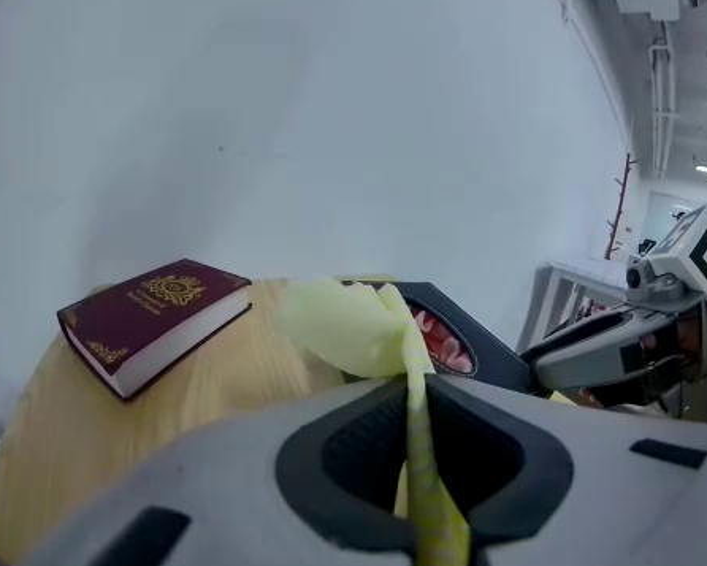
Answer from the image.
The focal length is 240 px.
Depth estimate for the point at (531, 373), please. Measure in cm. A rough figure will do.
15 cm
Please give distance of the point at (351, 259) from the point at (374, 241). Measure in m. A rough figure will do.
0.07 m
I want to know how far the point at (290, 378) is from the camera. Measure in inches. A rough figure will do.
11 in
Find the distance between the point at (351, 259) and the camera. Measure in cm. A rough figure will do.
54 cm
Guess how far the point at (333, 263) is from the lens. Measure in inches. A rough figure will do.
21 in
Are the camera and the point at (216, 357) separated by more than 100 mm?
Yep
